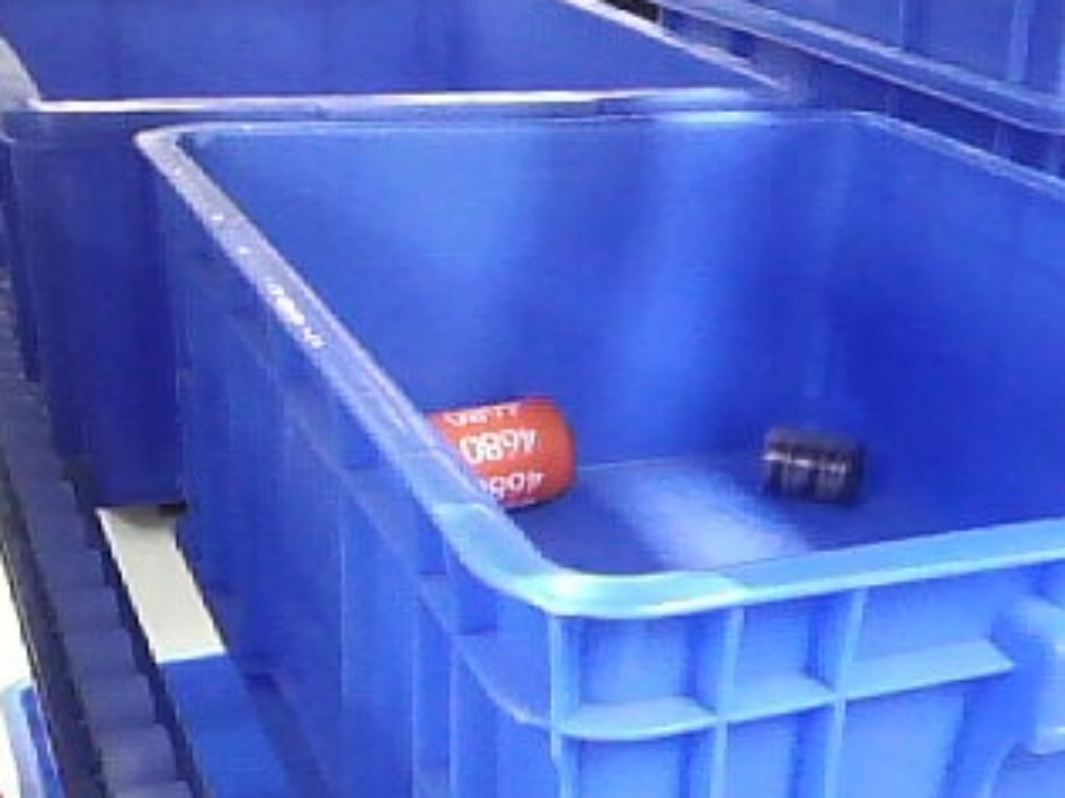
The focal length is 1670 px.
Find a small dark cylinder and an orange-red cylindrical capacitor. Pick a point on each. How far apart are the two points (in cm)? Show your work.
Small dark cylinder: at (809, 461), depth ≈ 74.5 cm
Orange-red cylindrical capacitor: at (505, 448), depth ≈ 69.7 cm
Difference across the image ≈ 13.2 cm
Depth difference = 74.5 - 69.7 = 4.8 cm
Total distance = √(difference across the image² + depth difference²) = √(13.2² + 4.8²) = 14.0 cm
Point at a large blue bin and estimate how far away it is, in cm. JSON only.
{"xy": [1029, 623], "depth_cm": 33.7}
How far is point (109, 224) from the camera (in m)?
0.649
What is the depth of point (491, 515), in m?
0.326
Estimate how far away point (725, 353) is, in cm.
77.8
